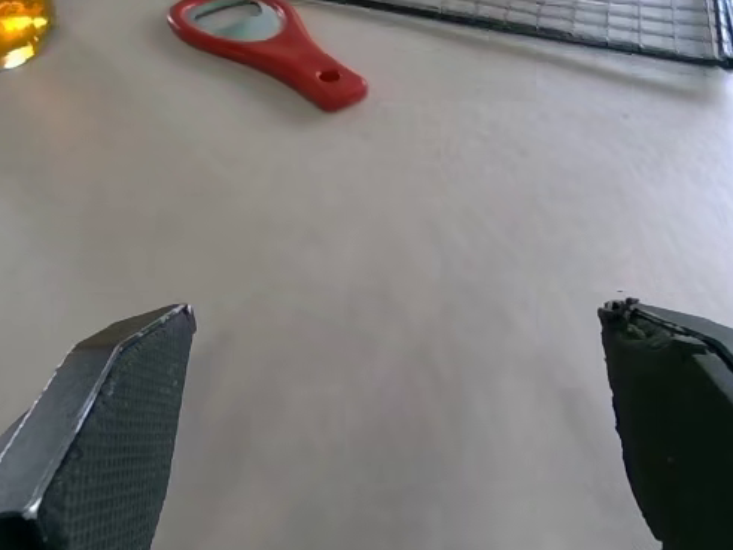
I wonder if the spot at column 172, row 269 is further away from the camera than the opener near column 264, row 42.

no

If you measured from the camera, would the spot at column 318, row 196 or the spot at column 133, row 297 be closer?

the spot at column 133, row 297

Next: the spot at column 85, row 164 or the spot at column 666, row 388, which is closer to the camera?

the spot at column 666, row 388

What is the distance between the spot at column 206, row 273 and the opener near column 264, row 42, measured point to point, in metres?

approx. 0.104 meters

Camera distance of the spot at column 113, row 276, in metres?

approx. 0.136 meters

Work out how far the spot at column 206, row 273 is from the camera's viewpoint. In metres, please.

approx. 0.139 meters

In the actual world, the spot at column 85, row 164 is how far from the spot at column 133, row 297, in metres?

approx. 0.053 meters

